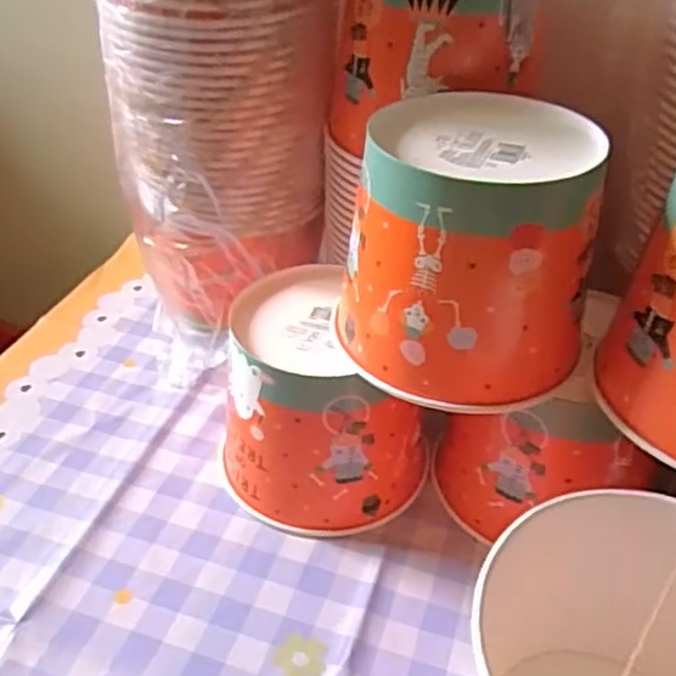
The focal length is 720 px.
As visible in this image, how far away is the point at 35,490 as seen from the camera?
54.8cm

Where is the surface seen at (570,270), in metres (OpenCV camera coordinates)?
(0.127, -0.037, 0.391)

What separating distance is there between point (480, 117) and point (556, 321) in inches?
5.38

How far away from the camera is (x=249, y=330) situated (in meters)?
0.500

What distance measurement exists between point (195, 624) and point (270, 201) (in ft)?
1.026

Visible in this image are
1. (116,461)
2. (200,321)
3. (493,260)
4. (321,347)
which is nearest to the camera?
(493,260)

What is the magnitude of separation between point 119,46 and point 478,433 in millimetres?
368

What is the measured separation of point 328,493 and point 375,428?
58 mm

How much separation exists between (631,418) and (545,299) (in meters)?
0.085

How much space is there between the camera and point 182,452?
0.580 metres

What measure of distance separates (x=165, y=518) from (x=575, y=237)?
346mm

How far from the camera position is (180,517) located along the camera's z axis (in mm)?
528

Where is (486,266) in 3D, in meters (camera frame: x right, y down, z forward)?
(0.077, -0.037, 0.371)

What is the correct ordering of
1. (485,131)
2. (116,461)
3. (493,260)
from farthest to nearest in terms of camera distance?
1. (116,461)
2. (485,131)
3. (493,260)

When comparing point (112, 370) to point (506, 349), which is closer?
point (506, 349)

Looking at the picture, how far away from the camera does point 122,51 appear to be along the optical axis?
507 mm

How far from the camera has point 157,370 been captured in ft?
2.171

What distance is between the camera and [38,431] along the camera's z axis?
1.964 ft

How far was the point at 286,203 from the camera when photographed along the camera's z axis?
57.8cm

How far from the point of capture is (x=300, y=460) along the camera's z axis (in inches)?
18.94

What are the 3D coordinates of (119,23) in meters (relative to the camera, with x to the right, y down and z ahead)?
(-0.149, -0.215, 0.490)

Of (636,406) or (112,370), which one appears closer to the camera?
(636,406)

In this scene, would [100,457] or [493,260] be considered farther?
[100,457]
